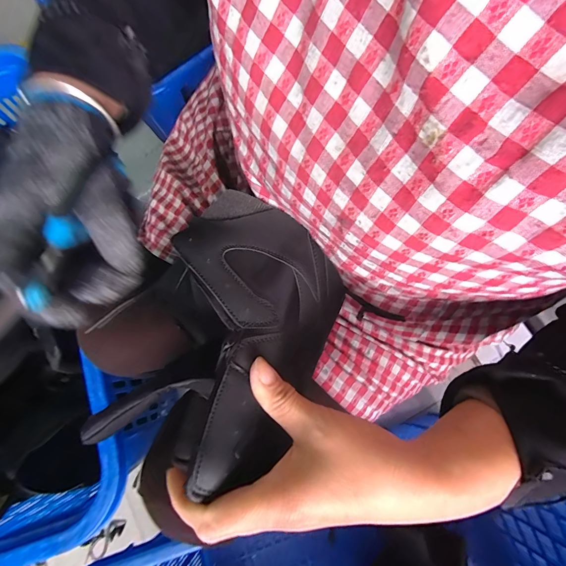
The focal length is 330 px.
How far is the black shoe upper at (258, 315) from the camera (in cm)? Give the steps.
Edges: (307, 230), (185, 489)
Physical size ≈ 22.5 cm
Size in the image = √((307 − 185)² + (489 − 230)²) = 286 px
Distance = focal length × physical size ÷ size in the image = 330 × 22.5 ÷ 286 = 26.0 cm
